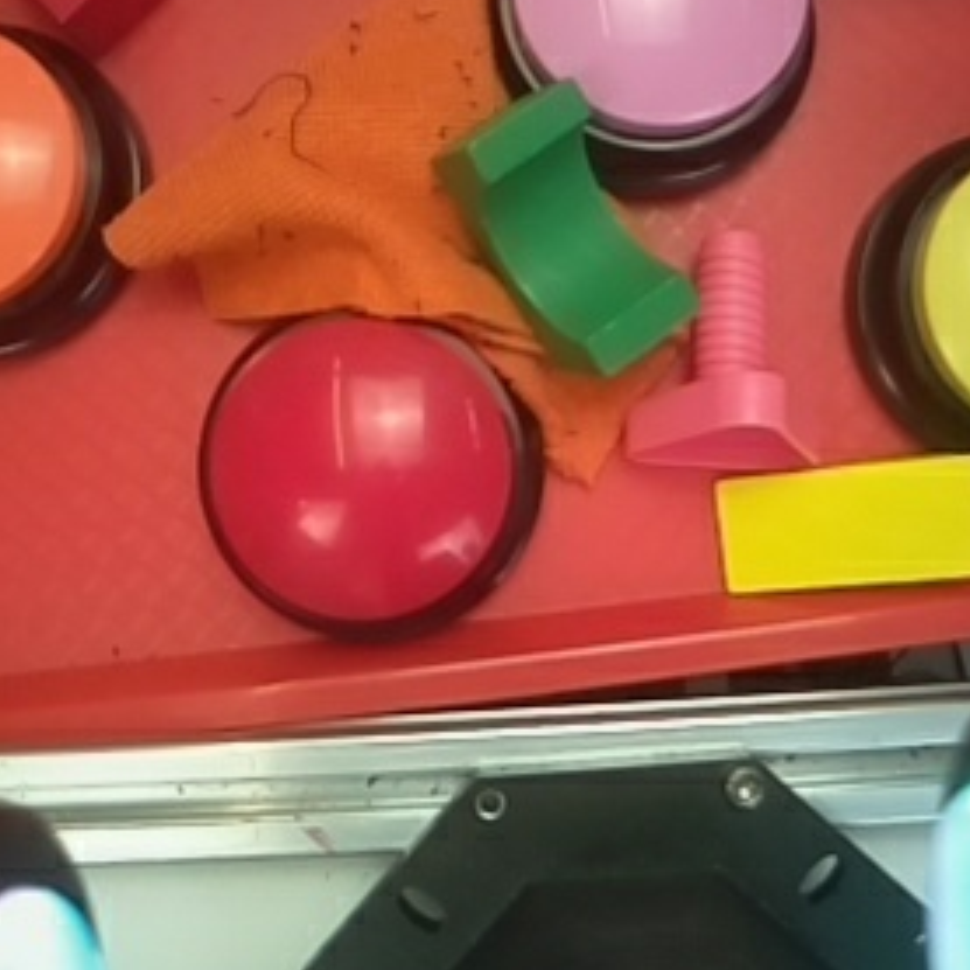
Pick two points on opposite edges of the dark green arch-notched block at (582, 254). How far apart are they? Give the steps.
Real size ≈ 6.2 cm
Opposite edges: (497, 113), (643, 356)
Size in pixels = √((643 - 497)² + (356 - 113)²) = 283 px
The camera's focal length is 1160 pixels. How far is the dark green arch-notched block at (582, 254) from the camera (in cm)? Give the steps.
Depth = focal length · real size / size in pixels = 1160 · 6.2 / 283 = 25.4 cm
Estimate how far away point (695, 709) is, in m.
0.294
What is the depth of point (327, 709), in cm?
28.6
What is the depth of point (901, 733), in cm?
29.3
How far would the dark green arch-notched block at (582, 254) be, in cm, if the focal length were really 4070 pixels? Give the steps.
Depth = focal length · real size / size in pixels = 4070 · 6.2 / 283 = 89.2 cm
